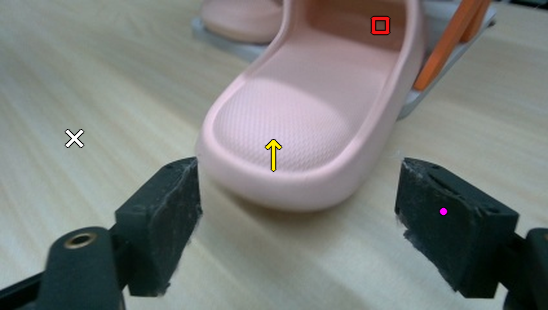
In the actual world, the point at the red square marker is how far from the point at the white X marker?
roughly 23.1 cm
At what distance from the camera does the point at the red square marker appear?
About 20.9 cm from the camera.
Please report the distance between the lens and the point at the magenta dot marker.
About 7.4 cm from the camera.
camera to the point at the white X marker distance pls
It's 18.7 cm away.
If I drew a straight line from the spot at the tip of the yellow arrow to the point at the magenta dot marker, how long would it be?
About 7.9 cm apart.
